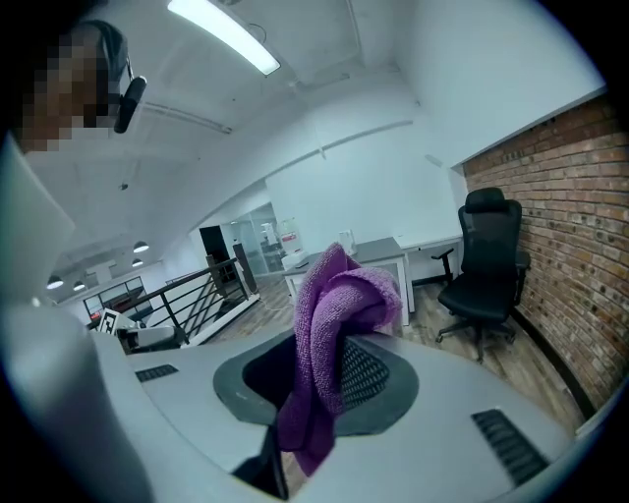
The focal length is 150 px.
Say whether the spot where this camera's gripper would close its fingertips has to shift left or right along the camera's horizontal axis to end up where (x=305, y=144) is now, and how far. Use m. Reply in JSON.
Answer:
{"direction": "left", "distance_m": 0.162}

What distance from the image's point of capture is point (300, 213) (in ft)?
6.935

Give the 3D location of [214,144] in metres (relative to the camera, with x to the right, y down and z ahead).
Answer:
(-2.162, -2.287, 2.364)

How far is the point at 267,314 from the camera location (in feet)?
7.496

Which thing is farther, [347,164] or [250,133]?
[250,133]

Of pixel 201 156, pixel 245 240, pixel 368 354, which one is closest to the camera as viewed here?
pixel 368 354

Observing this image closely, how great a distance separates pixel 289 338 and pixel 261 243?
385.2 cm

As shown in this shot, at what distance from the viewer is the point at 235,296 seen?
323.1cm

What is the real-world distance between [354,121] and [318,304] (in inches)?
90.73

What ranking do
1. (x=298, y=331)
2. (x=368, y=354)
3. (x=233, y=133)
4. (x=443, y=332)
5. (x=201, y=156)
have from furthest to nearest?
(x=201, y=156), (x=233, y=133), (x=443, y=332), (x=298, y=331), (x=368, y=354)

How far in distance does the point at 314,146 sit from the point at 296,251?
4.895 feet

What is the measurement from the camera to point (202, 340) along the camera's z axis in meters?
1.743

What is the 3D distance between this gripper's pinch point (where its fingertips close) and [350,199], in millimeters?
1923

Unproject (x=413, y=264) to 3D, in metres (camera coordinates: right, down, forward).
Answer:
(1.256, 0.154, 1.750)

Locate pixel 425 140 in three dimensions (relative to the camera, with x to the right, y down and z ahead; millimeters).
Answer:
(1289, -1341, 1293)

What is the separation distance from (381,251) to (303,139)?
1.858m

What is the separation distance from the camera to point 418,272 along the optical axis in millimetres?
1754

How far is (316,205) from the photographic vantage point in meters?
2.002

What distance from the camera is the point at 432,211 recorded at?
1473 millimetres

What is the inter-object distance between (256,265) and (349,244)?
3203 millimetres

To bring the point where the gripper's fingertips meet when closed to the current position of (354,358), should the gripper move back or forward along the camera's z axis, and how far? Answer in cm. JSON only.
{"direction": "back", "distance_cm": 3.0}

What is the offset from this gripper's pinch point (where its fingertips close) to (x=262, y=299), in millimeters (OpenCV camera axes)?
(-1145, 929, 2879)

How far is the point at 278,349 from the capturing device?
0.075 meters

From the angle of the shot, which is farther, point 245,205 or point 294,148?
point 245,205

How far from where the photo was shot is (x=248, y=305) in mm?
2724

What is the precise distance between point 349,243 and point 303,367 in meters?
1.445
